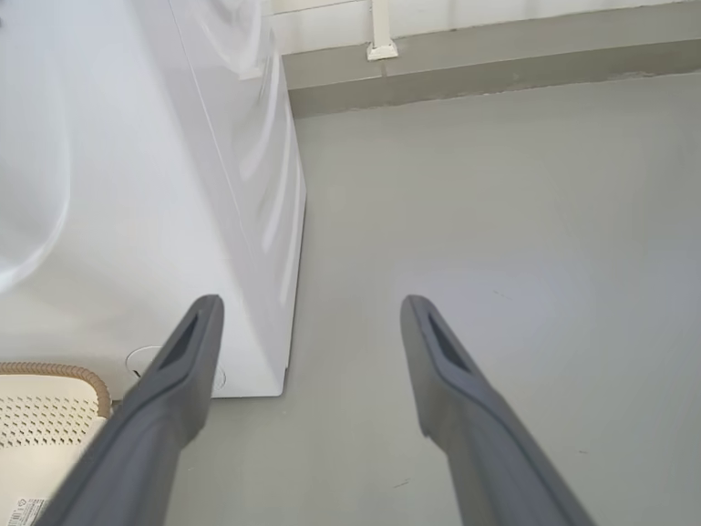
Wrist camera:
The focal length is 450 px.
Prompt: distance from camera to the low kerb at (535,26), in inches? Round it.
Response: 40

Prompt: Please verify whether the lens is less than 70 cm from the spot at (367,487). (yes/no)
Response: Yes.

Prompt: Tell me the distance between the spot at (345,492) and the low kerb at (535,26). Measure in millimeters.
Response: 1024

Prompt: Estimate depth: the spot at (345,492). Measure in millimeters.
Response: 434

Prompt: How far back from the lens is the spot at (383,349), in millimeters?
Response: 540

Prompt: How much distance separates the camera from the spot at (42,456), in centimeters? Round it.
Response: 49

